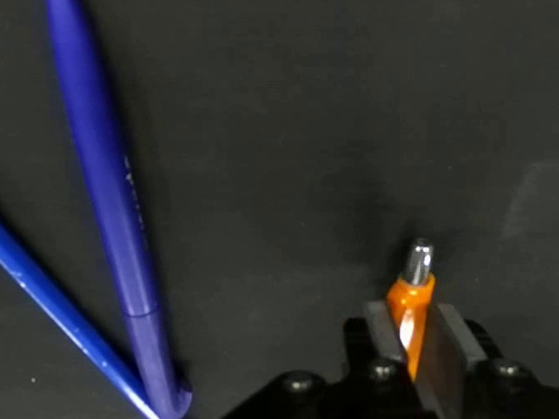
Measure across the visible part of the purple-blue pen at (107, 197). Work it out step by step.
True size ≈ 1.0 cm
Edge pixels: (92, 202), (134, 191)
Size in pixels = √((134 - 92)² + (202 - 191)²) = 43 px
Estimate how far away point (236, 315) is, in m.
0.18
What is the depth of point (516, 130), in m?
0.14
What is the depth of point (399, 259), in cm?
16.9
